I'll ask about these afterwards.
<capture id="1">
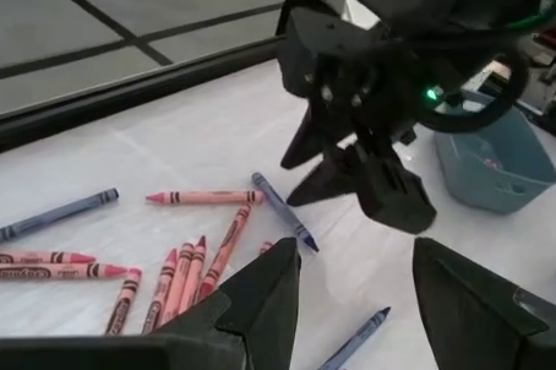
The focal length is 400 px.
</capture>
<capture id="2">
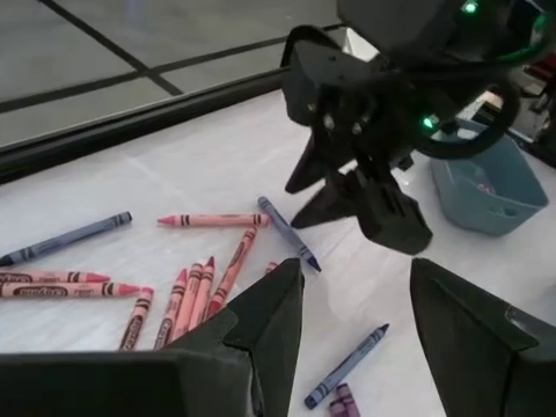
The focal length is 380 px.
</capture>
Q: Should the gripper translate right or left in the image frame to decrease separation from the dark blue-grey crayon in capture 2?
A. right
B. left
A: B
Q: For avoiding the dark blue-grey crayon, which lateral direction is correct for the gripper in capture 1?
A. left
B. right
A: B
